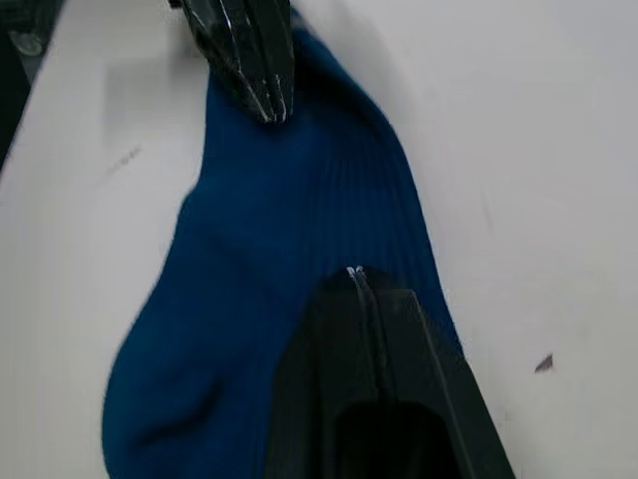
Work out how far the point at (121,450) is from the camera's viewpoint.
About 8.6 cm.
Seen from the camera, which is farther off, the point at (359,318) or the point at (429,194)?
The point at (429,194).
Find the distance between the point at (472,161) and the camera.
About 14.1 cm.
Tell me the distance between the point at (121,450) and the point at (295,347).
About 5.1 cm.
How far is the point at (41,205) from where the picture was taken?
About 13.0 cm.
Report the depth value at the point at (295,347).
About 6.8 cm.
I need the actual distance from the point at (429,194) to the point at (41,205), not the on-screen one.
About 12.7 cm.
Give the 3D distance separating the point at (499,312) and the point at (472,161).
About 5.6 cm.
